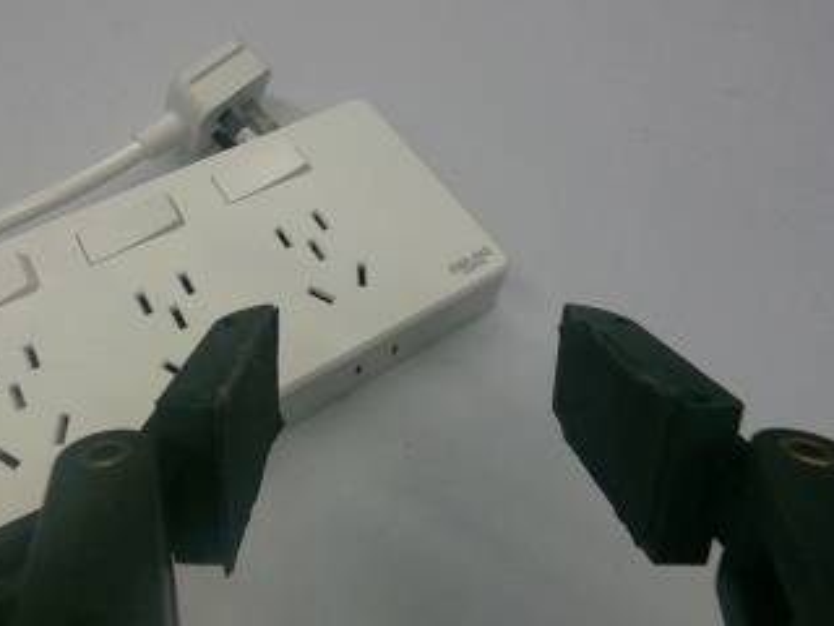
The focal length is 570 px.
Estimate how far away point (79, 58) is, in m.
0.242
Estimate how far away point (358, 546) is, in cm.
15.1
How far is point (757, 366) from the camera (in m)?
0.184
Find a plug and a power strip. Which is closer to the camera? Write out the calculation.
Plug: at (222, 84), depth ≈ 19.1 cm
Power strip: at (16, 353), depth ≈ 14.9 cm
Compare the depths: 14.9 < 19.1
Closer: power strip
